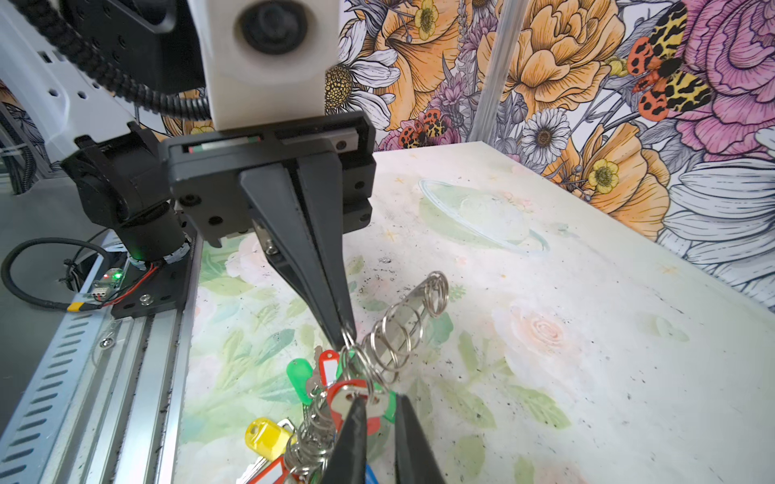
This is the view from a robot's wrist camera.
Q1. Hey, if I want the gripper to line up with the yellow plastic tag at pixel (267, 437), should it head down or up in the picture?
A1. down

Q2. Is the gripper positioned right of where the yellow plastic tag at pixel (267, 437) is?
A2. Yes

Q3. From the camera's view, does the gripper sit left or right of the green plastic tag at pixel (300, 378)?
A3. right

Q4. Would the fingertips overshoot the green plastic tag at pixel (300, 378) if the gripper advanced 20 cm?
A4. Yes

